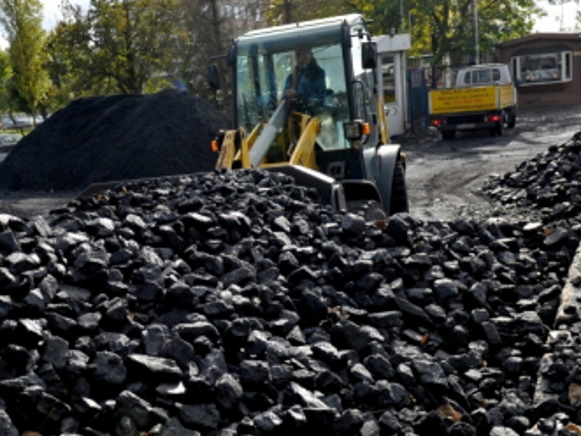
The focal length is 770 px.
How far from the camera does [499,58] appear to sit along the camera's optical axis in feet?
108

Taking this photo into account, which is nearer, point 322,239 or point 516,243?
point 322,239

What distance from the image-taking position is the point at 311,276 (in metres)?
5.49

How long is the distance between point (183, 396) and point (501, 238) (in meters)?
4.83

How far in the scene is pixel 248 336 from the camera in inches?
178

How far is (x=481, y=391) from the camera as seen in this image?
15.9ft

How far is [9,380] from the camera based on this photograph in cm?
364

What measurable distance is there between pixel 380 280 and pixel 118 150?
13.9 m

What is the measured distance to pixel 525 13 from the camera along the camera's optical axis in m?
37.2

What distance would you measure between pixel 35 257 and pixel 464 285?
10.8ft

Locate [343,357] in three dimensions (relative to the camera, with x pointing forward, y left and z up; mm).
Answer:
(4588, -308, -825)

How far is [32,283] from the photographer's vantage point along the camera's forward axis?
440 centimetres

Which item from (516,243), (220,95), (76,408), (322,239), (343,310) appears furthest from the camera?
(220,95)

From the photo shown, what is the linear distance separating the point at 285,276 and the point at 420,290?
1.06m

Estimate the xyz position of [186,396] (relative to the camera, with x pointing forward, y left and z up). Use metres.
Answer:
(3.90, 0.53, -0.91)

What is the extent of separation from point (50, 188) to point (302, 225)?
13623mm

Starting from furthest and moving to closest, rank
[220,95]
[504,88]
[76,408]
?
1. [220,95]
2. [504,88]
3. [76,408]

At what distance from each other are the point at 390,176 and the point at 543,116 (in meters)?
20.5

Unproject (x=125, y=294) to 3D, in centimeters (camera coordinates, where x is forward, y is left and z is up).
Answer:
(470, 102, -47)

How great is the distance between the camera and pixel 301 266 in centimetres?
575

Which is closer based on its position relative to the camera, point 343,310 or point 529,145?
point 343,310

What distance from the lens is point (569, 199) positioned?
10662 millimetres

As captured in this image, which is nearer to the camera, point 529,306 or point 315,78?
point 529,306
